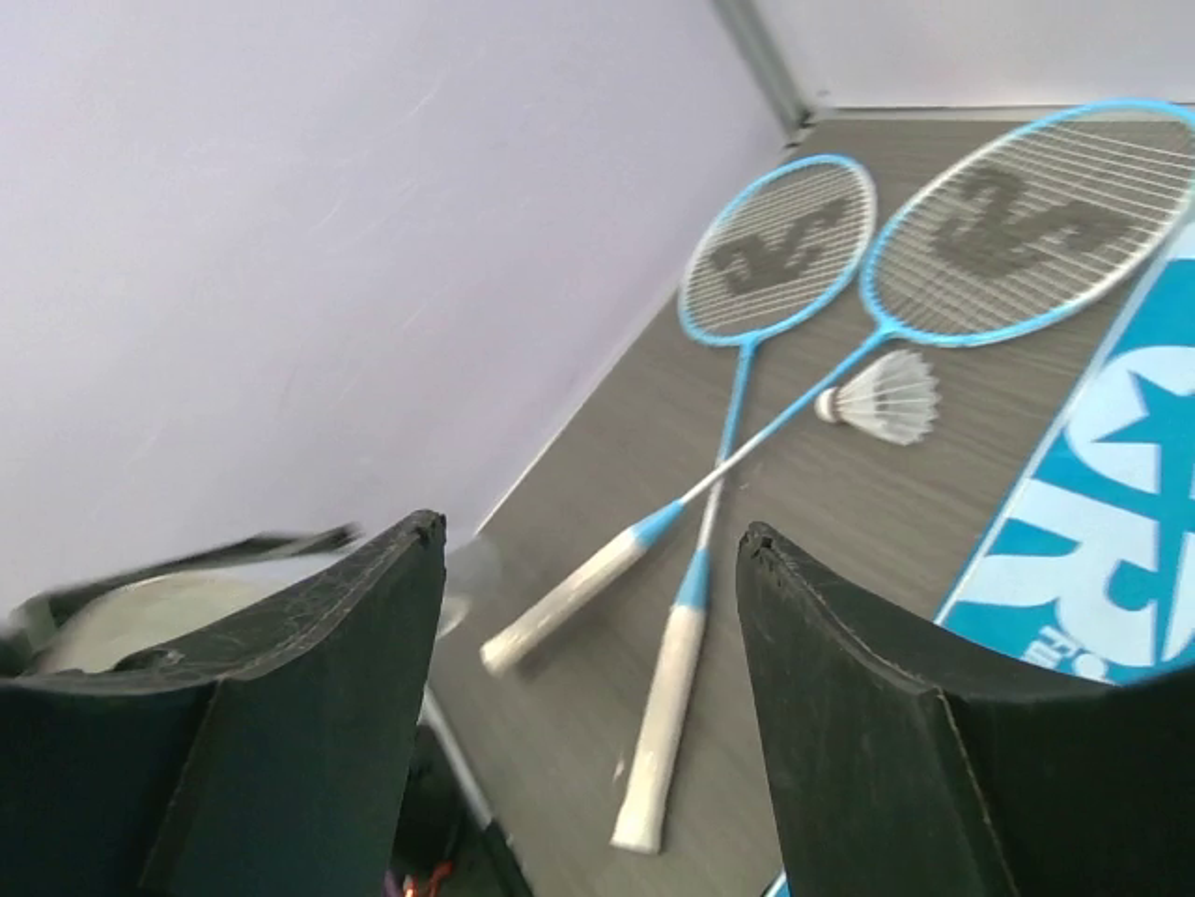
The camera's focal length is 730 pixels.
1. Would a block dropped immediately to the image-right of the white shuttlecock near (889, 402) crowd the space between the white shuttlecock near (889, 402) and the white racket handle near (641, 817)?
no
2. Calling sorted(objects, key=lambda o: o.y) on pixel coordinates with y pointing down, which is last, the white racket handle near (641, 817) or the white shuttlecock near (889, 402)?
the white racket handle
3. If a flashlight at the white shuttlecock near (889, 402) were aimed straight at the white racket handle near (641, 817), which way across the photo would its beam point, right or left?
left
